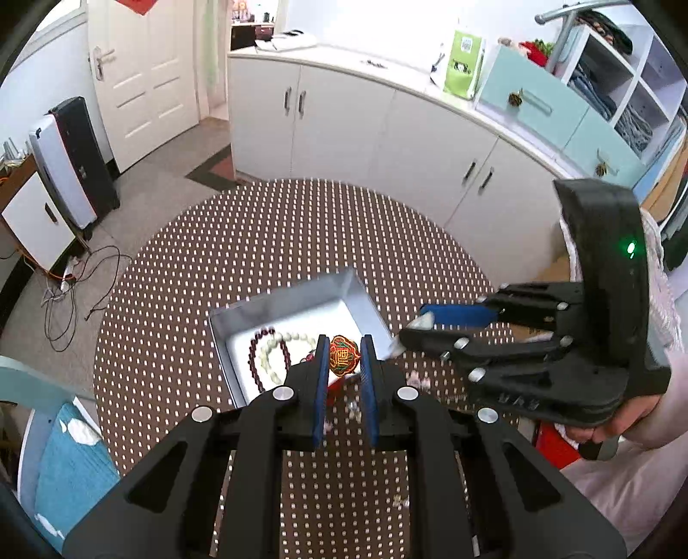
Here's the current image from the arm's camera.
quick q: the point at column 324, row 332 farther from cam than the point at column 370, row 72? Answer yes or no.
no
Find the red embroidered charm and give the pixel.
column 343, row 354
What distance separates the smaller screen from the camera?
I don't see the smaller screen anywhere in the frame.
